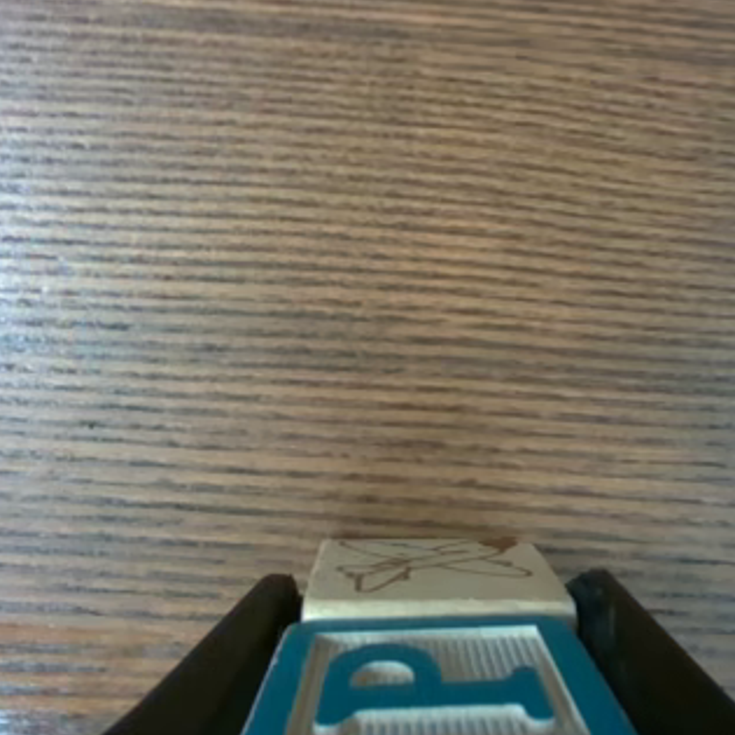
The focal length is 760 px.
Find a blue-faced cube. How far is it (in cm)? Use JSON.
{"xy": [390, 691], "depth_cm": 6.5}
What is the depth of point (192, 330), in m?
0.109
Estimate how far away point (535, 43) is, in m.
0.112
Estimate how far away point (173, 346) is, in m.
0.109
